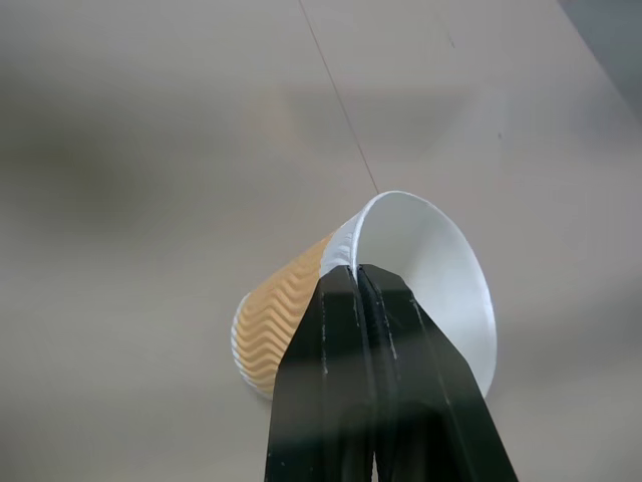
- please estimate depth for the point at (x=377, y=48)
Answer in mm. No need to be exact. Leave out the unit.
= 333
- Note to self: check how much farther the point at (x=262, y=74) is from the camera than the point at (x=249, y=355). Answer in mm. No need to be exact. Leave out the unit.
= 100
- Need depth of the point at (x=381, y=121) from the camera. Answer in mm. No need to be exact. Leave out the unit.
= 296
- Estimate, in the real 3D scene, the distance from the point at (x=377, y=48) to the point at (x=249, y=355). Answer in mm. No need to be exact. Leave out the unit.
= 278
